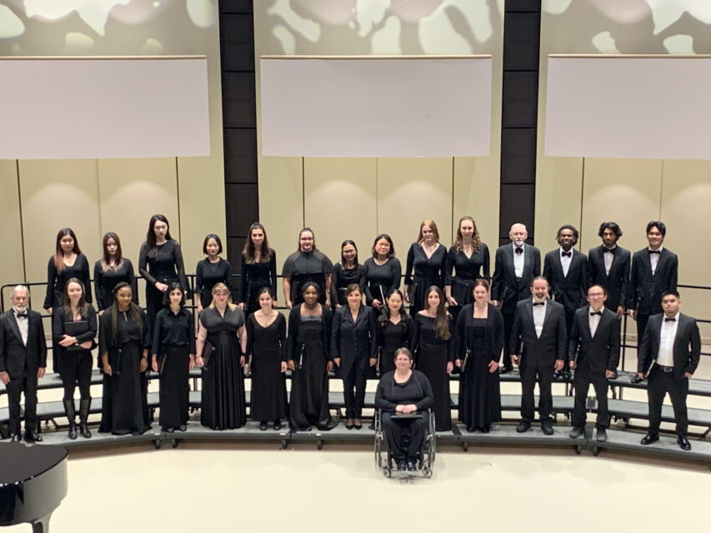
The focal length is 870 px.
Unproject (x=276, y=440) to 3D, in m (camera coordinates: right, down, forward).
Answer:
(-0.72, 1.58, 7.93)

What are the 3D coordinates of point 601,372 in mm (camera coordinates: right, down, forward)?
(2111, 913, 7414)

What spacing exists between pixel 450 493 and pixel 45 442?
3.54m

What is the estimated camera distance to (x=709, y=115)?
956 centimetres

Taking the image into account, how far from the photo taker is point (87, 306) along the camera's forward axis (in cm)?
752

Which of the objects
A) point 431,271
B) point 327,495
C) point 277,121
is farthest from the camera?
point 277,121

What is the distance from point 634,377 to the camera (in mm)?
8199

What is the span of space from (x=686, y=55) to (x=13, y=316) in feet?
25.0

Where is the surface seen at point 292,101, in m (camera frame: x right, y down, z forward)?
(-0.73, -1.92, 10.11)

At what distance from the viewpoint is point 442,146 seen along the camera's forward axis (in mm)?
9998

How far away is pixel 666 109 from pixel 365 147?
134 inches

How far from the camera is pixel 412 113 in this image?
999 cm

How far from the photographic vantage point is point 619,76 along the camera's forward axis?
968cm

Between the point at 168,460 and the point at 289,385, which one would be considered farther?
the point at 289,385

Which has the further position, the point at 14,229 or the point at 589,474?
the point at 14,229

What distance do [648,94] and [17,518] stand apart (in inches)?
303

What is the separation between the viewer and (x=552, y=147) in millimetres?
9899

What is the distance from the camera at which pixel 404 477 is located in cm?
707

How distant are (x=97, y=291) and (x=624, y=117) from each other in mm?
5950

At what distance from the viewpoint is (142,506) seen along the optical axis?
6.68m

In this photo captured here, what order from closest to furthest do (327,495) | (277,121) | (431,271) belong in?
(327,495)
(431,271)
(277,121)

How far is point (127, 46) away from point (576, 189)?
5588 millimetres
